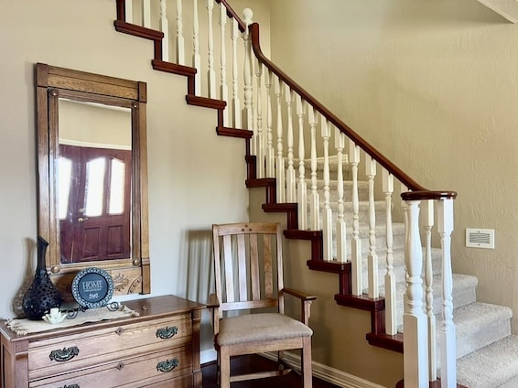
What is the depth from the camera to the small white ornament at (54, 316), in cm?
209.5
